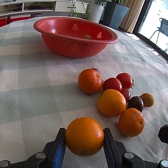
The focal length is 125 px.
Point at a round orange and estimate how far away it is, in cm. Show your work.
Location: (84, 136)
Edges: (64, 136), (104, 136)
Size in pixels = 104 - 64 = 40 px
Actual size ≈ 3.4 cm
Depth = focal length * actual size / size in pixels = 125 * 3.4 / 40 = 10.6 cm
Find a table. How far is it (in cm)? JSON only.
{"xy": [7, 96], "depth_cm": 16.0}
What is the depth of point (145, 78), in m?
0.28
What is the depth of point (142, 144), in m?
0.16
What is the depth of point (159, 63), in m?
0.37
